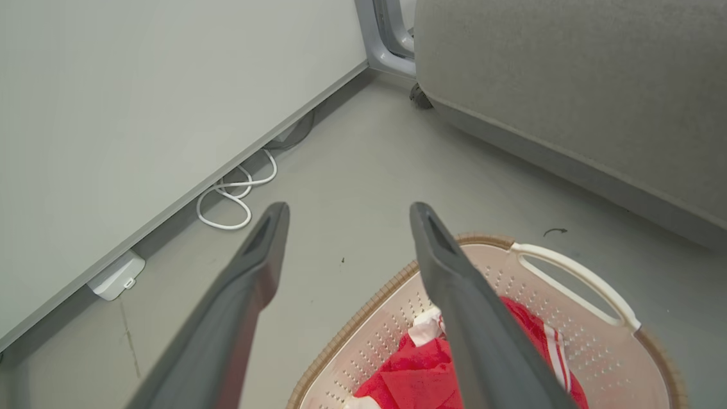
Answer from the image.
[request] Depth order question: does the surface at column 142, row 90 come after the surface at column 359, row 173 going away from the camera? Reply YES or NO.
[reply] NO
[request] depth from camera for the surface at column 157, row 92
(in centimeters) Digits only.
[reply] 47.5
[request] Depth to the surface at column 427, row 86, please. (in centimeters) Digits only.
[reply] 53.5
